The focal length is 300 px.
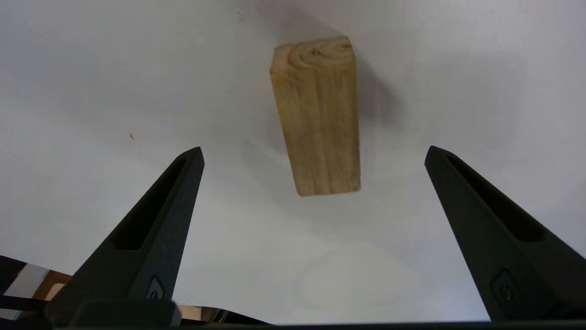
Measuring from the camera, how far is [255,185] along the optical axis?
6.77 inches

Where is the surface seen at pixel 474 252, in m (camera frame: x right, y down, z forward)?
(0.056, 0.026, 0.093)

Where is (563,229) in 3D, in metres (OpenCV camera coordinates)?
(0.182, 0.041, 0.200)

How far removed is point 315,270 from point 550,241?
175 mm

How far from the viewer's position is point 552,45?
121 millimetres

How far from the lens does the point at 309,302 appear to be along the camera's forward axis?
26.6 centimetres

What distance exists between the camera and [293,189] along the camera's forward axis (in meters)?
0.174

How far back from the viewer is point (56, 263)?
22.4cm

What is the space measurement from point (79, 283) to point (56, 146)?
4.82 inches

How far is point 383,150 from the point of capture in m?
0.156

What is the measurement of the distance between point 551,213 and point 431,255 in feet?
0.262

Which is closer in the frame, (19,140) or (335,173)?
(335,173)

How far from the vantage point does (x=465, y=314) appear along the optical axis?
11.23 inches

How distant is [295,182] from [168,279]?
63 mm

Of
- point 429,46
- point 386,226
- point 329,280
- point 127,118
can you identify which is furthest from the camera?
point 329,280

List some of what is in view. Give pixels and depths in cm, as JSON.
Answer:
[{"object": "arched block", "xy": [316, 119], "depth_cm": 10.9}]

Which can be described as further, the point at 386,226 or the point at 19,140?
the point at 386,226

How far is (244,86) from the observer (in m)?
0.132
